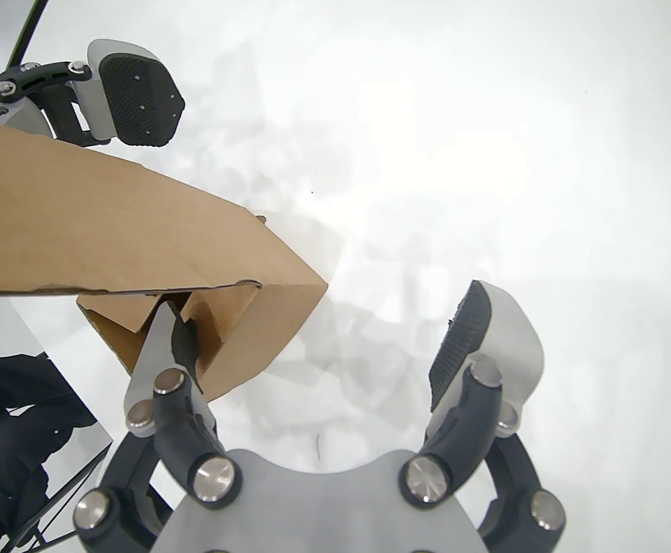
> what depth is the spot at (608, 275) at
Approx. 0.143 m
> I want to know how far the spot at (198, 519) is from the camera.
Approx. 0.054 m
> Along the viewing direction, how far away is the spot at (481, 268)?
Approx. 0.162 m
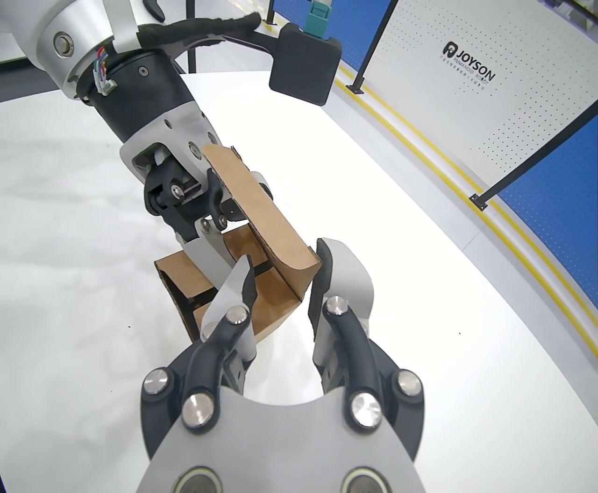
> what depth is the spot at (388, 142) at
Approx. 1.707 m
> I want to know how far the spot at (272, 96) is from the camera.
Approx. 0.456 m
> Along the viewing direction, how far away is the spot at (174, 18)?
Approx. 1.799 m
